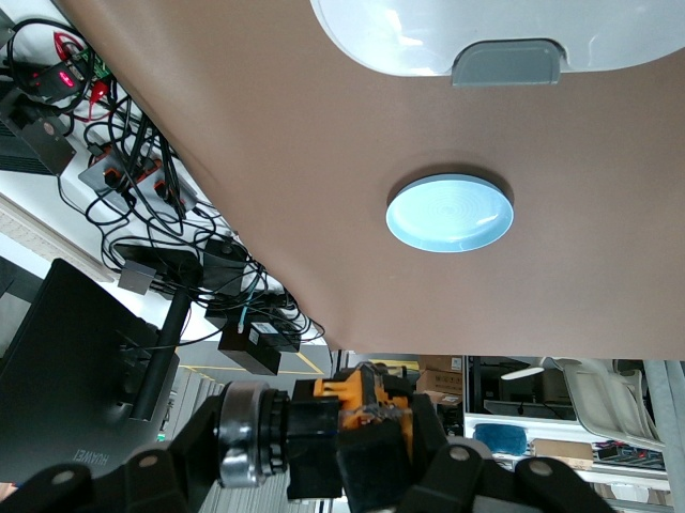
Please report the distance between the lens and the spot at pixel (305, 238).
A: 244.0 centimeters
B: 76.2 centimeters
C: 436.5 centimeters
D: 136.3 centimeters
B
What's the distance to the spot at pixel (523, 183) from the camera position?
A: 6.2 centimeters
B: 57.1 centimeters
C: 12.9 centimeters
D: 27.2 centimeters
B
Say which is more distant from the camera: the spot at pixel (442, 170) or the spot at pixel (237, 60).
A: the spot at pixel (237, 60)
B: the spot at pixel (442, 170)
B
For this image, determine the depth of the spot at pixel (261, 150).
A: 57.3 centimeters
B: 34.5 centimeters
A
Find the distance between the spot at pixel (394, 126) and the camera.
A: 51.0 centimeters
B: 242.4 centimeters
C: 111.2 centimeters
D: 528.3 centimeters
A
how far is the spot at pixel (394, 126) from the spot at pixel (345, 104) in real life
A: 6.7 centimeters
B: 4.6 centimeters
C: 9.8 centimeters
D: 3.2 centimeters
A
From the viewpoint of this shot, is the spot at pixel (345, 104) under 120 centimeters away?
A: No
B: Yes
B
